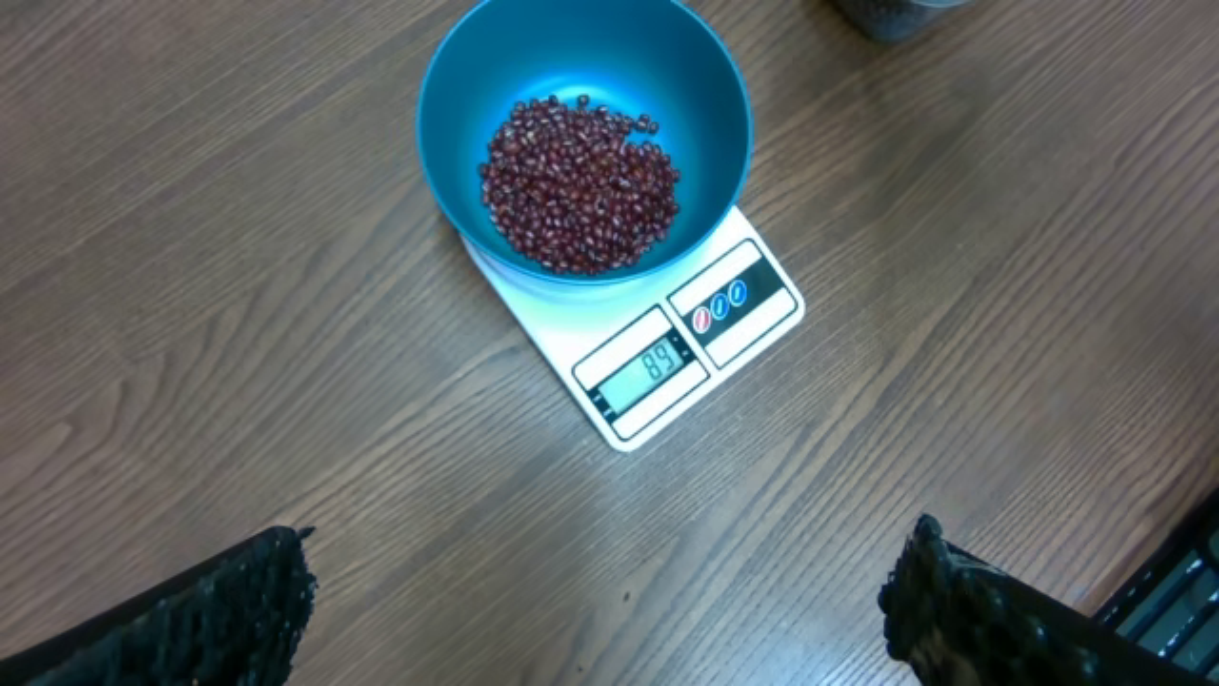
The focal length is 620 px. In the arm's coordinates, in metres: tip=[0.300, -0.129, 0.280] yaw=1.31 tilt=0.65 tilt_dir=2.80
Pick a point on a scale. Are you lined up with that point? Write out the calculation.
Scale: pixel (644, 340)
Spot straight below the gripper: (578, 488)
Error right in the picture ≈ 0.037 m
Error up in the picture ≈ 0.089 m
Picture right, in the arm's axes = (cos(yaw), sin(yaw)) = (cos(1.31), sin(1.31)) = (0.258, 0.966)
Picture up, in the arm's axes = (-sin(yaw), cos(yaw)) = (-0.966, 0.258)
Move = error right × picture right + error up × picture up = 0.037 × (0.258, 0.966) + 0.089 × (-0.966, 0.258) = (-0.076, 0.059) m
Goal = tip + move = (0.300, -0.129) + (-0.076, 0.059) = (0.224, -0.070) m
Length of the move = √((-0.076)² + 0.059²) = 0.096 m
Lined up (within 0.02 m)? 0.096 ≥ 0.02, so no
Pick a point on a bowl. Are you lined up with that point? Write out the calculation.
Bowl: pixel (629, 50)
Spot straight below the gripper: (578, 488)
Error right in the picture ≈ 0.023 m
Error up in the picture ≈ 0.249 m
Picture right, in the arm's axes = (cos(yaw), sin(yaw)) = (cos(1.31), sin(1.31)) = (0.258, 0.966)
Picture up, in the arm's axes = (-sin(yaw), cos(yaw)) = (-0.966, 0.258)
Move = error right × picture right + error up × picture up = 0.023 × (0.258, 0.966) + 0.249 × (-0.966, 0.258) = (-0.235, 0.086) m
Goal = tip + move = (0.300, -0.129) + (-0.235, 0.086) = (0.065, -0.043) m
Length of the move = √((-0.235)² + 0.086²) = 0.250 m
Lined up (within 0.02 m)? 0.250 ≥ 0.02, so no
